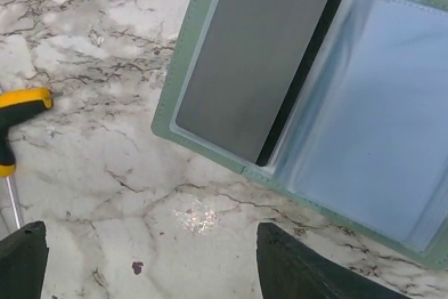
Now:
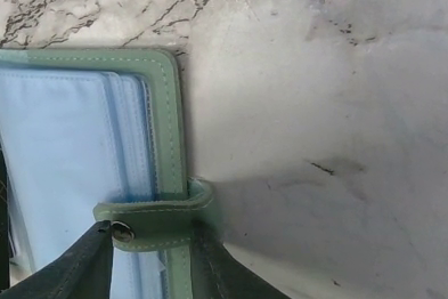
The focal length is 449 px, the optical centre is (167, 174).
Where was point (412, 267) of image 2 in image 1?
out of view
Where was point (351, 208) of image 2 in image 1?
out of view
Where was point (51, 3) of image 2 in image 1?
out of view
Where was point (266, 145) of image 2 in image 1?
out of view
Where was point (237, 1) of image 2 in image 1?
out of view
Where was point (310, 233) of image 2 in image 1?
out of view
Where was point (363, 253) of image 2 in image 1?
out of view
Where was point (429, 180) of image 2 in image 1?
out of view
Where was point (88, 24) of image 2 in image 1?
out of view
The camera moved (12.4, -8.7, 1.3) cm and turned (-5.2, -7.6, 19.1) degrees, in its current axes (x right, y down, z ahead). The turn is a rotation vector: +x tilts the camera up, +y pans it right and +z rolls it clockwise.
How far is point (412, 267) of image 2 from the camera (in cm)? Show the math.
Match in image 1: out of view, so can't triangulate
Estimated depth ≈ 12.2 cm
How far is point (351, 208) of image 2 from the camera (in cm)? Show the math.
Match in image 1: out of view, so can't triangulate
Estimated depth ≈ 12.4 cm
